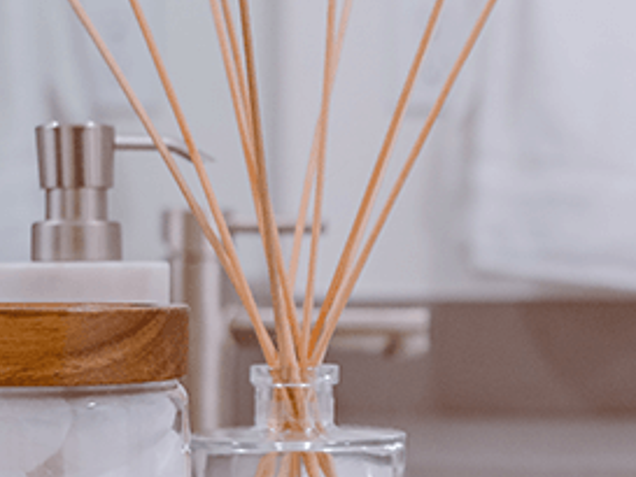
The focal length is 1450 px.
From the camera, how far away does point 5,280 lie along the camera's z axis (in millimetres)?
556

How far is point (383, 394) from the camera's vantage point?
136cm

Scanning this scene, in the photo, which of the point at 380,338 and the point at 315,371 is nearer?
the point at 315,371

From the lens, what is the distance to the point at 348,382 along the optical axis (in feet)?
4.47

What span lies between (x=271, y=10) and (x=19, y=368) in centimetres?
97

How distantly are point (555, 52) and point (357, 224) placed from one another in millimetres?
767

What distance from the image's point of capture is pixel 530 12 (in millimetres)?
1310

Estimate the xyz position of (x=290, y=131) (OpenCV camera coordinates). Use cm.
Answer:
(-3, -10, 140)

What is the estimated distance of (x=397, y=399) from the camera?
136cm

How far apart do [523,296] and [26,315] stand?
93 centimetres

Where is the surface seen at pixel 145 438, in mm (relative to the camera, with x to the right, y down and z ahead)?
(-56, 66, 487)

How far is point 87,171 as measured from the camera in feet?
1.98

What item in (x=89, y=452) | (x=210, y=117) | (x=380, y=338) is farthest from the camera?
(x=210, y=117)

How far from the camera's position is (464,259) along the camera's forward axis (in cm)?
138

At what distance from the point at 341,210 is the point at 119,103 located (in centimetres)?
34

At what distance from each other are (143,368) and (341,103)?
937mm

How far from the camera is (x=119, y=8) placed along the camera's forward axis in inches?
45.8

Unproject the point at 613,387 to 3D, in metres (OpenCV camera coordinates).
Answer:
(0.28, 0.14, 1.34)

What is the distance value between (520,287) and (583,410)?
131mm

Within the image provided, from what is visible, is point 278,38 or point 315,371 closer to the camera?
point 315,371

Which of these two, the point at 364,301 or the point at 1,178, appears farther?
the point at 364,301

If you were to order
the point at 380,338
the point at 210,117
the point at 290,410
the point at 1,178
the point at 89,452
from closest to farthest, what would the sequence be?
the point at 89,452
the point at 290,410
the point at 380,338
the point at 1,178
the point at 210,117

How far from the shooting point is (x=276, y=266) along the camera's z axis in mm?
548
